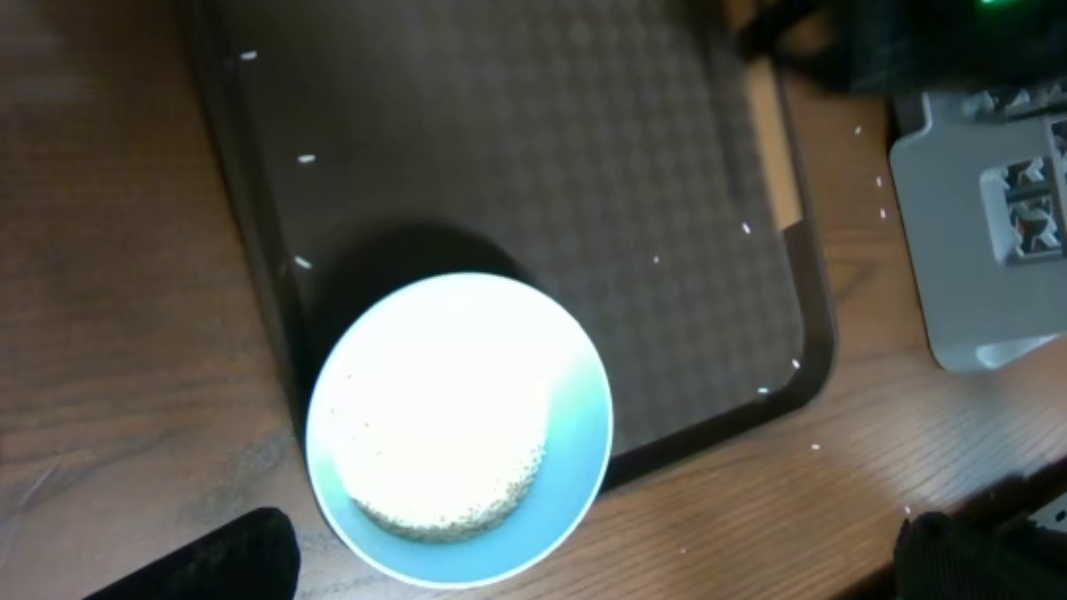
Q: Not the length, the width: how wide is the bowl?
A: Close to 119 millimeters.
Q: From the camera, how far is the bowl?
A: 269 millimeters or so.
